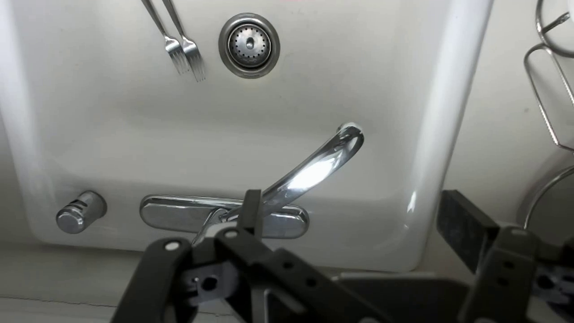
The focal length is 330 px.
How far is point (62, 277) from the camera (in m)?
0.54
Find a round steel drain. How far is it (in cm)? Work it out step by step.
Location: (248, 36)
Edges: (219, 45), (279, 45)
Size in pixels = 279 − 219 = 60 px
Real size ≈ 11.3 cm
Distance = focal length × real size / size in pixels = 330 × 11.3 / 60 = 62.2 cm
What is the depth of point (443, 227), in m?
0.15
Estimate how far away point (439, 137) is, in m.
0.45
